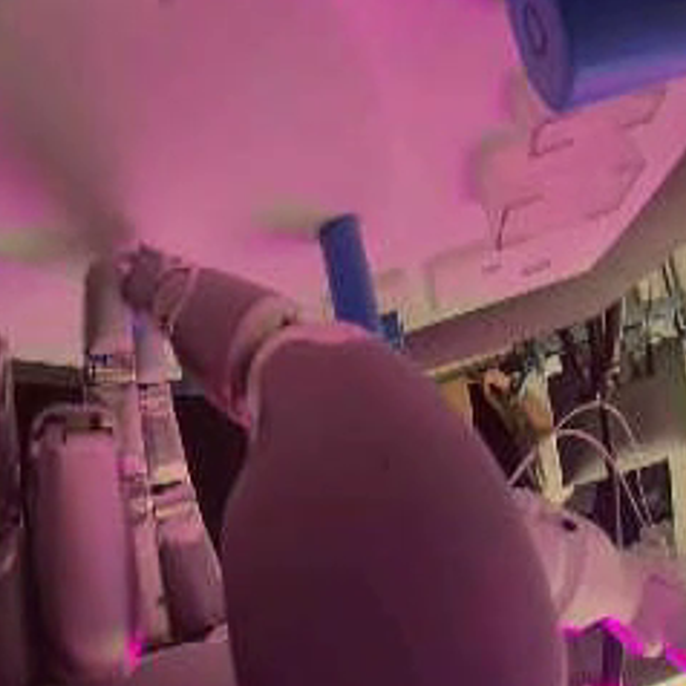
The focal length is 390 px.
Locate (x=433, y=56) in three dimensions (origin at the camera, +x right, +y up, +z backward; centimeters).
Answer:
(2.8, 6.4, -10.1)

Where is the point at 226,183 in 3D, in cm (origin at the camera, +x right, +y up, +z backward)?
(-3.7, 4.3, -12.2)

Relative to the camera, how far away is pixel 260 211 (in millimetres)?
143

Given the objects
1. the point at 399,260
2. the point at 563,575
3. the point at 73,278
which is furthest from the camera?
the point at 563,575

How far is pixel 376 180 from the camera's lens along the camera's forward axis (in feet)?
0.48

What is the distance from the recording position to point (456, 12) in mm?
90

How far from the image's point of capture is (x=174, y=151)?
0.332ft

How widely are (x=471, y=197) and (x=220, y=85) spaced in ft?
0.41

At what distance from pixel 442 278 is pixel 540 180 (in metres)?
0.12

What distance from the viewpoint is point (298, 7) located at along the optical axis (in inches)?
3.07

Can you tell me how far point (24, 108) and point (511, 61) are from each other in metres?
0.13

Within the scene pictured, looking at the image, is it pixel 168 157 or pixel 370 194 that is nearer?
pixel 168 157

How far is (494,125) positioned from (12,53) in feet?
0.48

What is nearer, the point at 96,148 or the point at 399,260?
the point at 96,148

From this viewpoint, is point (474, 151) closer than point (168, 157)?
No

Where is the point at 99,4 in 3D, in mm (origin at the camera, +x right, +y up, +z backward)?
(-44, 57, -58)

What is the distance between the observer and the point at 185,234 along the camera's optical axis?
0.14 meters

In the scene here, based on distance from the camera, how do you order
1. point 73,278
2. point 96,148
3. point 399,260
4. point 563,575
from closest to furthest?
1. point 96,148
2. point 73,278
3. point 399,260
4. point 563,575

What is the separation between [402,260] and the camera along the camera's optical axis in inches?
8.80

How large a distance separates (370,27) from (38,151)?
0.09 metres

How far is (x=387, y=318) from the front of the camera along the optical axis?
29.0cm

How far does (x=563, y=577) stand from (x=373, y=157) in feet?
1.17

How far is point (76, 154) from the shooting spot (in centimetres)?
8.5
